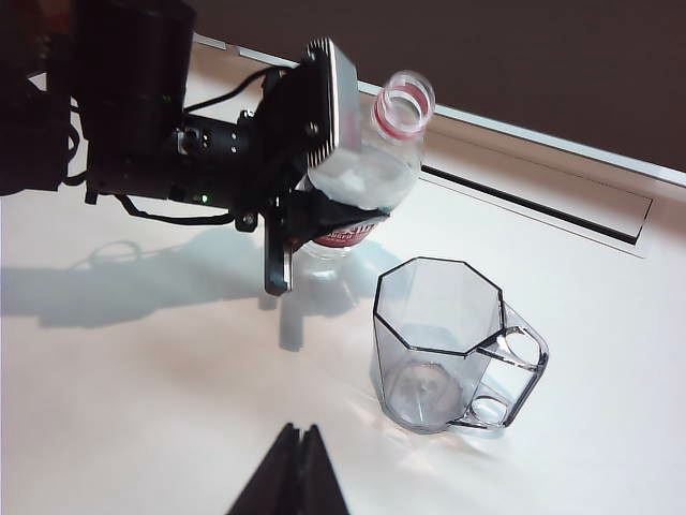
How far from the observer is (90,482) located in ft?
1.037

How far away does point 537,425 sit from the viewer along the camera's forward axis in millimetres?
346

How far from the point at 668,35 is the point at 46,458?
640mm

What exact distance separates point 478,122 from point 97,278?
1.650 feet

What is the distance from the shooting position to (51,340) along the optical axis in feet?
1.311

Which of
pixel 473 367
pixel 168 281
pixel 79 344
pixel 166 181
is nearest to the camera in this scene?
pixel 473 367

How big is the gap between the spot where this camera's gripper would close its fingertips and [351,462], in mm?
251

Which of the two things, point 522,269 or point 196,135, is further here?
point 522,269

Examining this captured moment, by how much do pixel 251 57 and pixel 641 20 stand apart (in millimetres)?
587

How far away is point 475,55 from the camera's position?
0.602 meters

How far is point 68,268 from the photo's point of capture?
461 millimetres

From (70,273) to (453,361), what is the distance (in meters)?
0.371

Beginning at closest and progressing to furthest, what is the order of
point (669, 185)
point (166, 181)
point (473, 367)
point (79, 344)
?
point (473, 367) < point (166, 181) < point (79, 344) < point (669, 185)

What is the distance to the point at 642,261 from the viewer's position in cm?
46.9

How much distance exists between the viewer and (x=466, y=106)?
2.142ft

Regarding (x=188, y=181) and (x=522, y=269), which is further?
(x=522, y=269)

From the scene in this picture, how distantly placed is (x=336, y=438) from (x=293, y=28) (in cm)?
62.2

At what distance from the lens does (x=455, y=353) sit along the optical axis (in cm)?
26.7

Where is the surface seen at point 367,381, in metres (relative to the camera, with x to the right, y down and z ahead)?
(0.014, 0.096, 0.372)

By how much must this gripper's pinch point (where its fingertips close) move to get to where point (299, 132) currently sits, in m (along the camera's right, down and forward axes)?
(-0.018, -0.105, 0.172)

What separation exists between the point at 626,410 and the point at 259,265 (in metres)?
0.323

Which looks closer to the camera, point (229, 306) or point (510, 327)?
point (510, 327)

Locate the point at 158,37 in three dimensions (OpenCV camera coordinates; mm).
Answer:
(-101, -116, 259)

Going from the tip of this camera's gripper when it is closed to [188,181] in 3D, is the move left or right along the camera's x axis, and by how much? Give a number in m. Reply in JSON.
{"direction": "left", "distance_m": 0.091}

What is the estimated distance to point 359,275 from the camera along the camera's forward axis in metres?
0.456

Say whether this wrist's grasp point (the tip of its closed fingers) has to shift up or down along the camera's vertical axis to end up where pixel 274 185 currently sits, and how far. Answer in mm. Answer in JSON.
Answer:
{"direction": "up", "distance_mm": 81}

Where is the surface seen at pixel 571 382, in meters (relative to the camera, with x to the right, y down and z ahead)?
(0.169, 0.096, 0.371)
